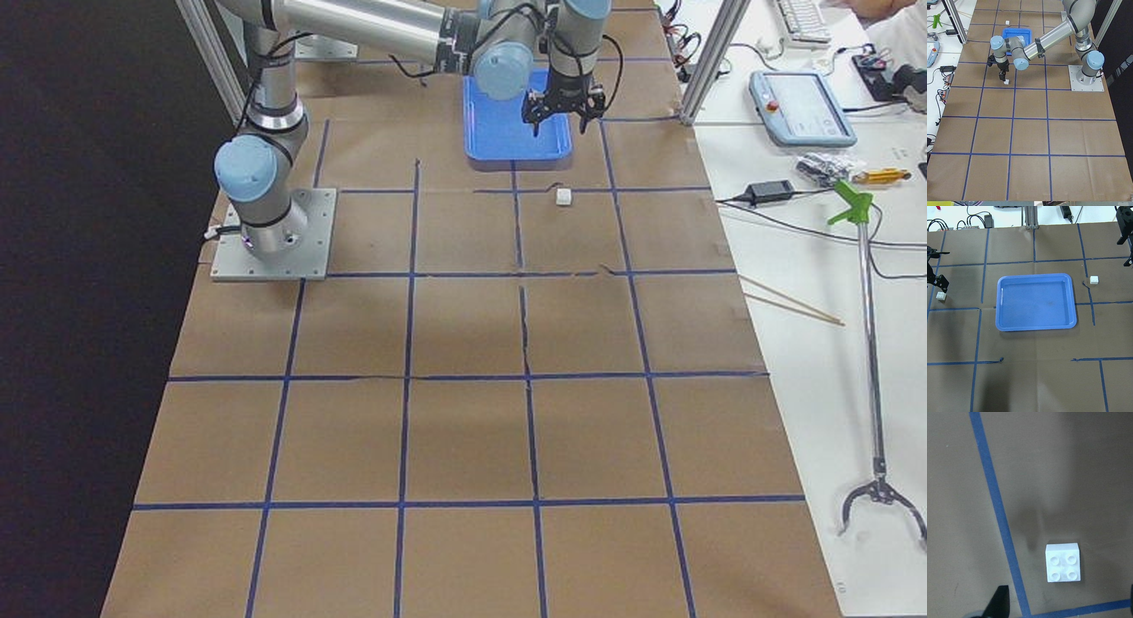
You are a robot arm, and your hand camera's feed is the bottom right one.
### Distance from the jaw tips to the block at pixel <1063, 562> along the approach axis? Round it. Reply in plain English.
Looks like 0.03m.

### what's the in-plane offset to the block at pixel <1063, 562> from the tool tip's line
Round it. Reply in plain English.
Correction is 0.01m left and 0.01m up.

